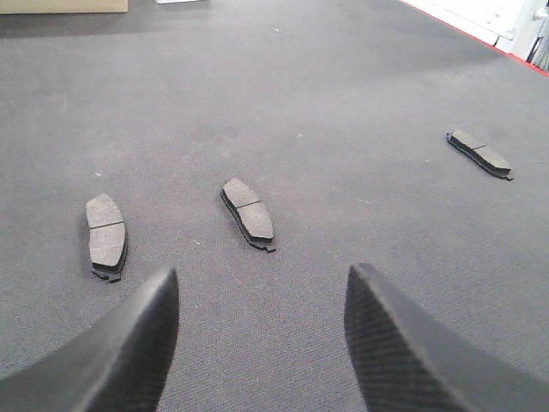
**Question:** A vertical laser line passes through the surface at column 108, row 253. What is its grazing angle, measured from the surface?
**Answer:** About 88 degrees.

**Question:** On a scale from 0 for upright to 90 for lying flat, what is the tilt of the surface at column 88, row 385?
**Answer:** About 56 degrees.

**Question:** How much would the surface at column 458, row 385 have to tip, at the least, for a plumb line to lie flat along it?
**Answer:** About 63 degrees.

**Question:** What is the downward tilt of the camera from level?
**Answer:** About 42 degrees.

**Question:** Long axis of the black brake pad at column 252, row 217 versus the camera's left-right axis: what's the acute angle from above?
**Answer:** About 63 degrees.

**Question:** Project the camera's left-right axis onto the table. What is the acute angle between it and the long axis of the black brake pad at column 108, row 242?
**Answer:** About 68 degrees.

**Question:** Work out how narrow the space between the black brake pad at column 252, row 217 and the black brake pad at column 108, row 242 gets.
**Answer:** About 109 millimeters.

